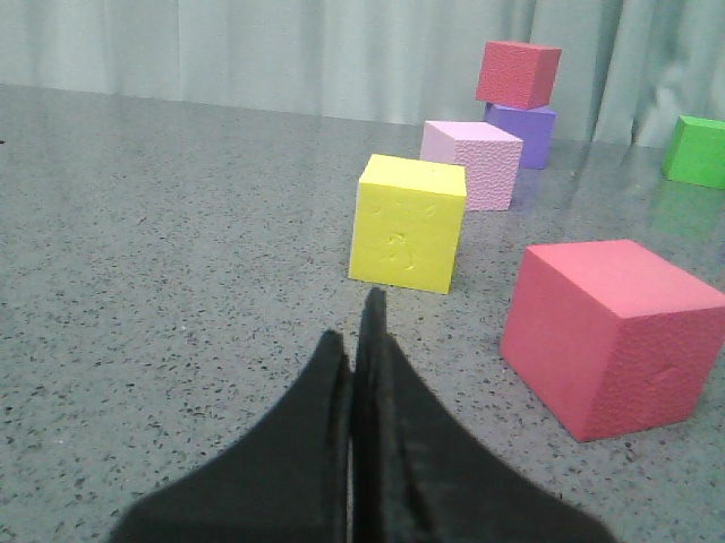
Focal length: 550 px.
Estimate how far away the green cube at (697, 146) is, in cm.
57.5
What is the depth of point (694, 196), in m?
0.560
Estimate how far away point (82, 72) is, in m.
0.710
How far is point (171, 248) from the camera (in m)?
0.343
